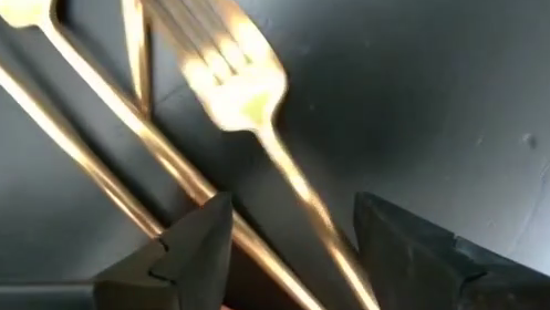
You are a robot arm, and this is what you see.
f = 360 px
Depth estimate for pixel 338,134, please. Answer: 122 mm
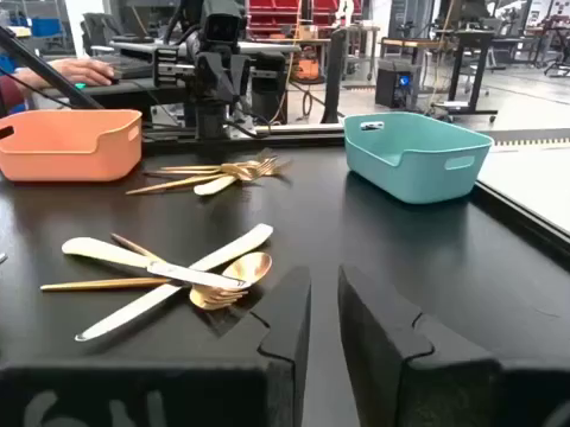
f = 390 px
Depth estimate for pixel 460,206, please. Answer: 519 mm
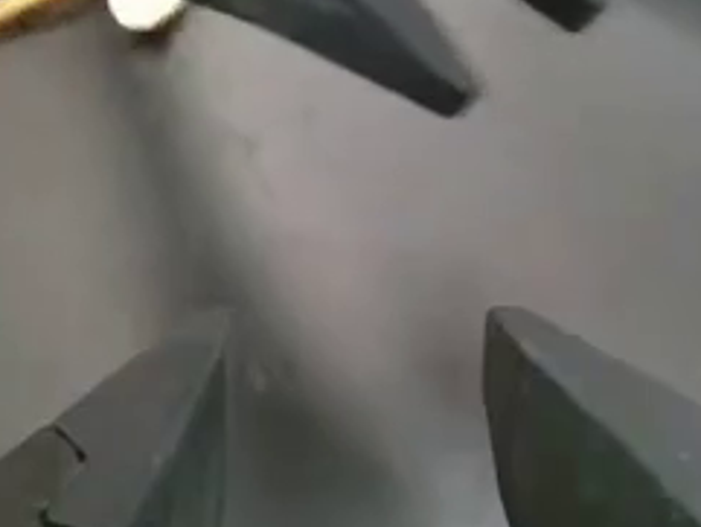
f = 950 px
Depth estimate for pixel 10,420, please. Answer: 254 mm
